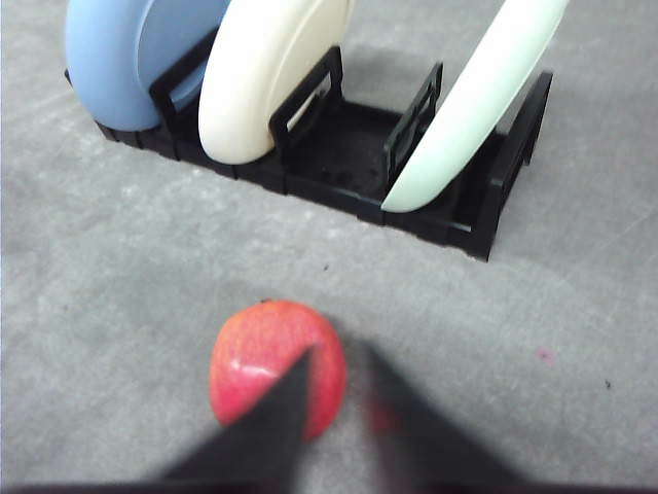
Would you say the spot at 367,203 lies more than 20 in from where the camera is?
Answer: No
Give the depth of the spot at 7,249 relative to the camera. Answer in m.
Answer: 0.407 m
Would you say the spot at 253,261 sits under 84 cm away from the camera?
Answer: Yes
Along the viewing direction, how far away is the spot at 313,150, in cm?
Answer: 42.2 cm
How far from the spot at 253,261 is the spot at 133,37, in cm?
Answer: 18.7 cm
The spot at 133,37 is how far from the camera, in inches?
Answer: 13.6 in
